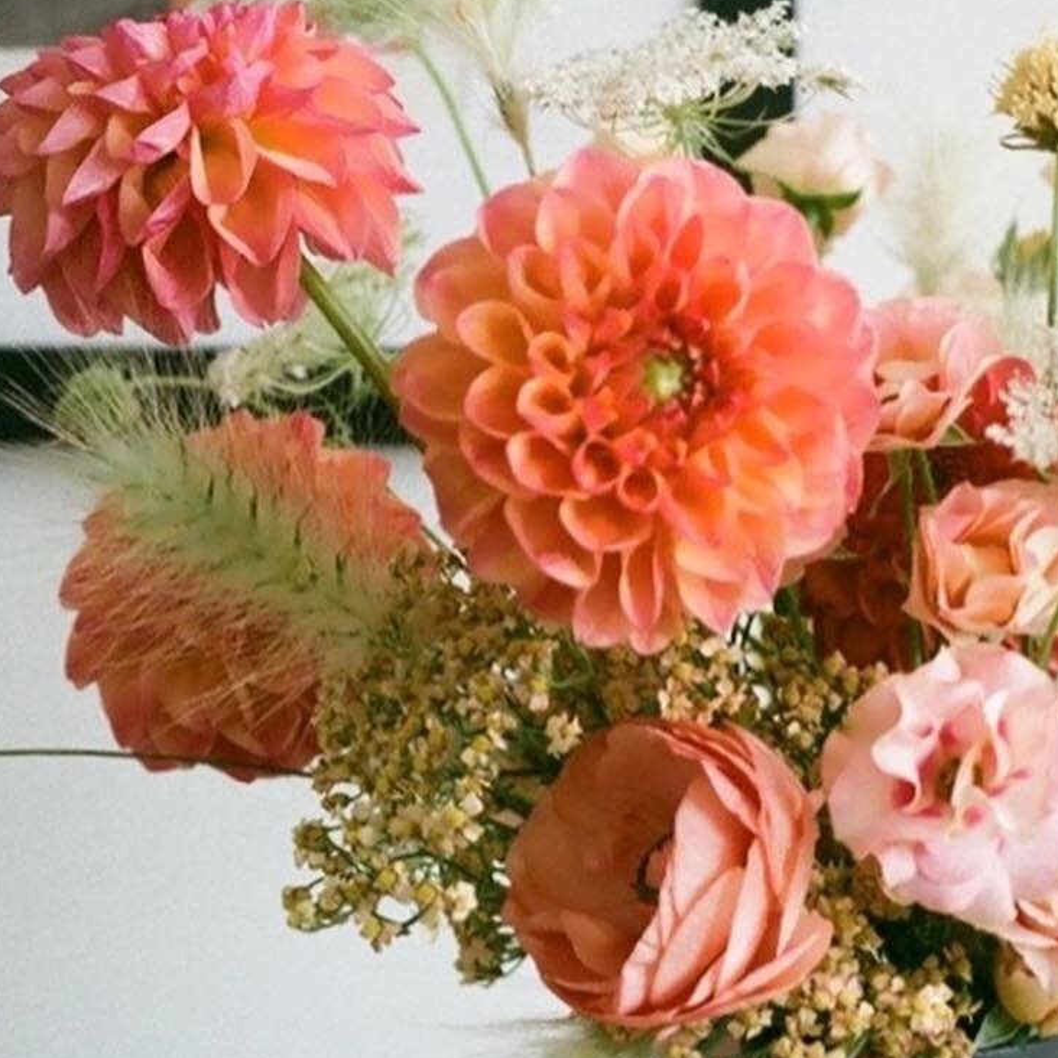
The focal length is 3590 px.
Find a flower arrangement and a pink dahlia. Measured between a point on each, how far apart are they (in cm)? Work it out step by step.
Flower arrangement: at (807, 515), depth ≈ 77.4 cm
Pink dahlia: at (638, 398), depth ≈ 76.4 cm
Offset in the image plane ≈ 4.3 cm
Depth offset = 77.4 - 76.4 = 1.0 cm
Total distance = sqrt(offset in the image plane^2 + depth offset^2) = sqrt(4.3^2 + 1.0^2) = 4.4 cm
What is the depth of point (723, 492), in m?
0.762
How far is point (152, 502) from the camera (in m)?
0.851
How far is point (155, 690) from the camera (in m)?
0.883
